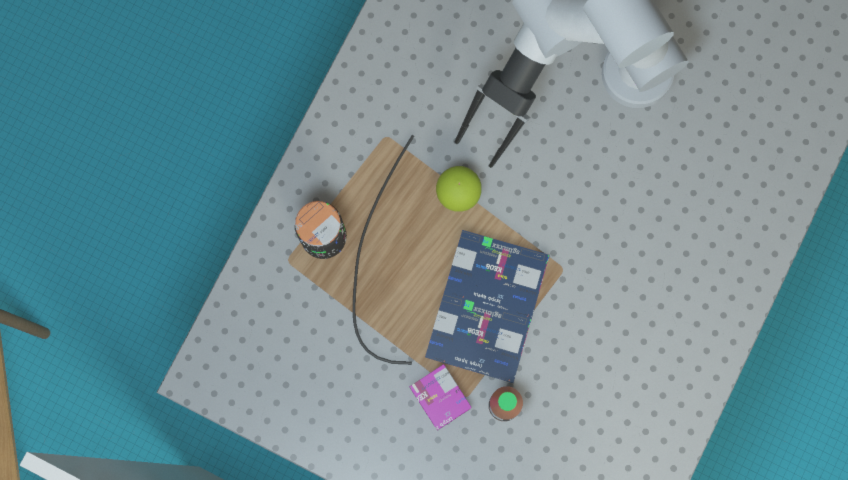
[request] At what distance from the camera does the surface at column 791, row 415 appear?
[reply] 338cm.
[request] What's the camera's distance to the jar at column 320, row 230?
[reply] 241cm.
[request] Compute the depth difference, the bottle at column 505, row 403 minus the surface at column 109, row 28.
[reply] -118cm.
